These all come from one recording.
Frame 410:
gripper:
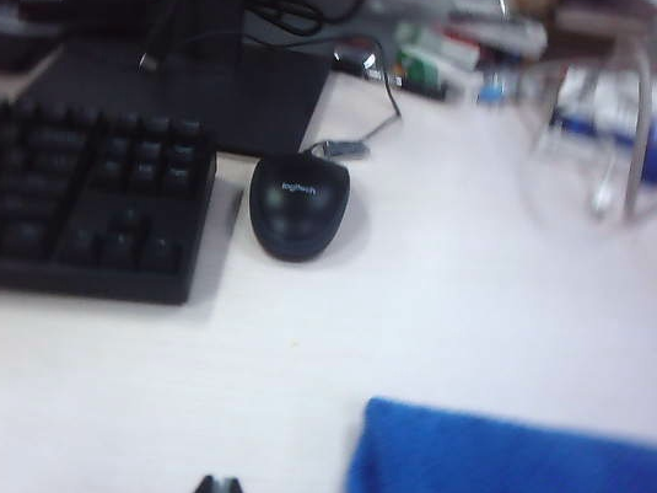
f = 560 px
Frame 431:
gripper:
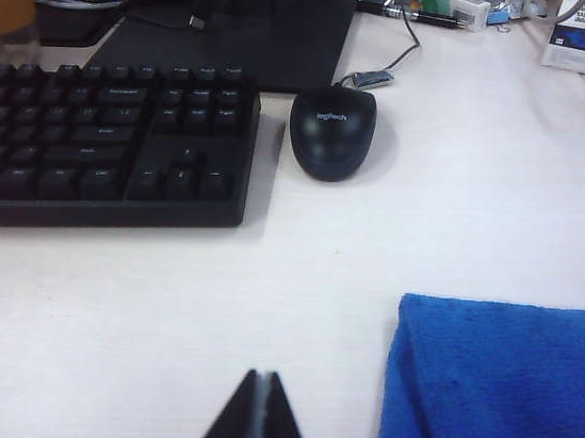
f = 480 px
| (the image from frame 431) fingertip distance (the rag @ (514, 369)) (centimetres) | 15.1 |
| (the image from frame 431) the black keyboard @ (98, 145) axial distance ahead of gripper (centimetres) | 21.0 |
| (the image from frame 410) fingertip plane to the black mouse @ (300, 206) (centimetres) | 23.4 |
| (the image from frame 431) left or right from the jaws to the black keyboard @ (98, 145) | left |
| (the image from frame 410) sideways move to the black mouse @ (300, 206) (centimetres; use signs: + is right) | 2.2 |
